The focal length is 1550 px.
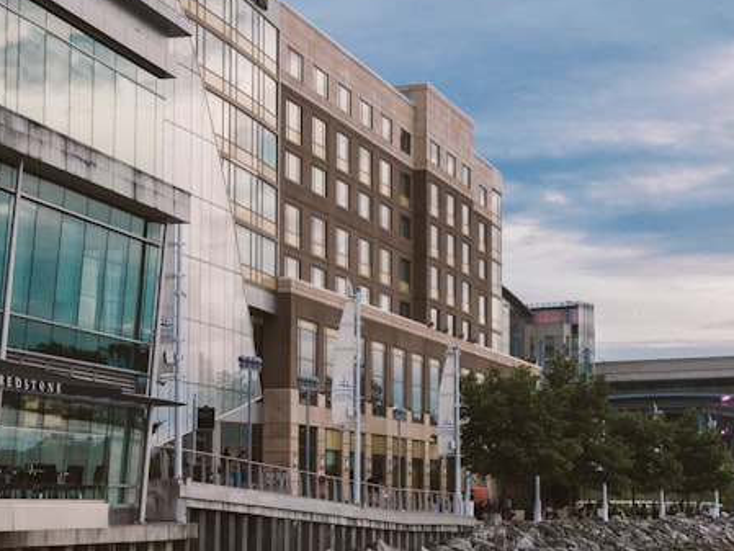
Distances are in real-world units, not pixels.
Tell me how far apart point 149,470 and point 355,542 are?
17319 mm

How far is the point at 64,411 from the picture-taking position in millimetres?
42734

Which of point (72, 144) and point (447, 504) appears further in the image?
point (447, 504)

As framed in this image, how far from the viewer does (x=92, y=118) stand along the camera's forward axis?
46.3 m

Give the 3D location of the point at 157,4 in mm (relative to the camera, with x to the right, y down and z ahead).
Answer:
(-6684, -8697, 50430)

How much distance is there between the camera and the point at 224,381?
66.0 m

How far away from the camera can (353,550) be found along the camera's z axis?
2432 inches

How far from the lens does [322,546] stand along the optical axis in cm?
5871

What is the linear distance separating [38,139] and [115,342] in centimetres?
761

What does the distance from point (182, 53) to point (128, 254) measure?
56.8 feet

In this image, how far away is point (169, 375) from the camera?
5027cm

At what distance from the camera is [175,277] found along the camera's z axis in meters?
48.9

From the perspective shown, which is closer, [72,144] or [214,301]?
[72,144]

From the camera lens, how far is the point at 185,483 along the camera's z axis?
46812mm

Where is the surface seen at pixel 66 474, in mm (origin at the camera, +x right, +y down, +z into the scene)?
(-7514, 5004, 39209)

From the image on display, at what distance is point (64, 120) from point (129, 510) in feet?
36.9

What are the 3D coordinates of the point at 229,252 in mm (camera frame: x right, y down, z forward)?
(-5869, -970, 67006)

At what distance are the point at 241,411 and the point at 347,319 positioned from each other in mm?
8547

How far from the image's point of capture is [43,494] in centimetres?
3787

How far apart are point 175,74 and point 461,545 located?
1103 inches

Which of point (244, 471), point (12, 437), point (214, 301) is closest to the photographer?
point (12, 437)

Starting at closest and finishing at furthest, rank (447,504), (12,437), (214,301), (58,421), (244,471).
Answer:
(12,437) → (58,421) → (244,471) → (214,301) → (447,504)

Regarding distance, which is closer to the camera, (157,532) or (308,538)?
(157,532)
